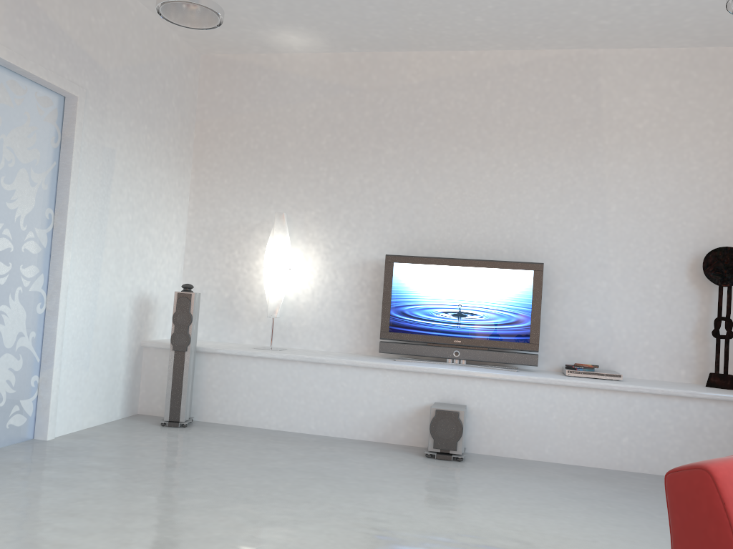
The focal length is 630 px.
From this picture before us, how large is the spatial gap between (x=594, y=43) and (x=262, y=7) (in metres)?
2.84

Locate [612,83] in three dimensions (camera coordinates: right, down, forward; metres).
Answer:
(2.15, -1.67, 5.54)

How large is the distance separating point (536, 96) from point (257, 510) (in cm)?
422

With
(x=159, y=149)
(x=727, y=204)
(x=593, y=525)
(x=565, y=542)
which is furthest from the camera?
(x=159, y=149)

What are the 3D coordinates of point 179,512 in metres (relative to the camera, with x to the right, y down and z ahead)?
(-0.95, 1.21, 3.23)

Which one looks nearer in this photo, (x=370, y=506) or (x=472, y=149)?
(x=370, y=506)

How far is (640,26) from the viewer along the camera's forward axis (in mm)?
5108

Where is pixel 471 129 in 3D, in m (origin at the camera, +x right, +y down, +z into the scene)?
(0.95, -1.32, 5.78)

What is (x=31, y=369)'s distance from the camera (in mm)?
4441

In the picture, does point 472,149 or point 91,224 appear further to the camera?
point 472,149

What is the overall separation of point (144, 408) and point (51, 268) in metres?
1.66

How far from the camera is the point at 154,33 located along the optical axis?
553 centimetres

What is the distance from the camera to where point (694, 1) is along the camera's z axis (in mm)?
4651

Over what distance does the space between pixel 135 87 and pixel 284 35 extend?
4.62ft

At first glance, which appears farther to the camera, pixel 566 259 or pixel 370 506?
pixel 566 259

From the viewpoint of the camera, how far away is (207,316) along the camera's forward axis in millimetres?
6205

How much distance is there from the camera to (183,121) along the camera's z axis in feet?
20.1

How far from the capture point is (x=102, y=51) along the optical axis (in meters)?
4.86

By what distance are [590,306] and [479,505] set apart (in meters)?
2.43

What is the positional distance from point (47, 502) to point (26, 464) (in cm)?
78

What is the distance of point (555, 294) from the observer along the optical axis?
18.2ft

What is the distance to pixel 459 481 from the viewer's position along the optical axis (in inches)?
165

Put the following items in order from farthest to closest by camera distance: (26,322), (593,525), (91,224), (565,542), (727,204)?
(727,204), (91,224), (26,322), (593,525), (565,542)
